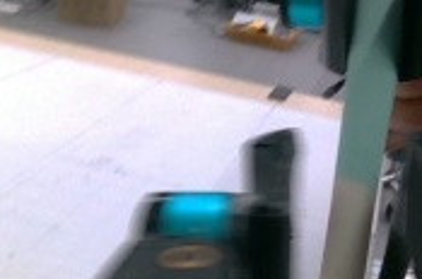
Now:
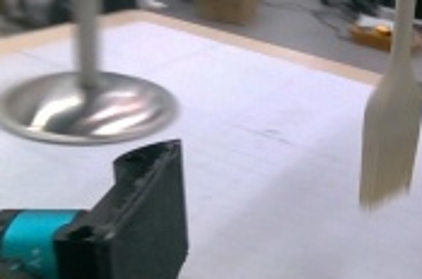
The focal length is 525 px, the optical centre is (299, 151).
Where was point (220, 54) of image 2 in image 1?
[52, 70]
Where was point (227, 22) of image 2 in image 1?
[92, 26]
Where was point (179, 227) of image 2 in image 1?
on the gripper
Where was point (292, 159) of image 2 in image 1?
[127, 192]
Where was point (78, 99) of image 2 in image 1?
out of view
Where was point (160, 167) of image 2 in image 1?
on the gripper
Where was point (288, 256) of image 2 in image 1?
out of view
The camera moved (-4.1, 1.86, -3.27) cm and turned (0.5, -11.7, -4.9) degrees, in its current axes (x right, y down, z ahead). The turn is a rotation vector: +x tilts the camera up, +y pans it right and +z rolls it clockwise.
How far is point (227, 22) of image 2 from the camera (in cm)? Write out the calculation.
In image 1: (92, 26)
Lens distortion: small
Corrected for the turn = (92, 26) rotated by (-0.5, 11.7, 4.9) degrees = (219, 26)
Parallax in x = 219 - 227 = -8 px, too small to triangulate
Estimated depth ~ 308.1 cm
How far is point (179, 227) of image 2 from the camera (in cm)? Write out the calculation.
In image 1: it moves with the camera, so can't triangulate
Estimated depth ~ 10.3 cm
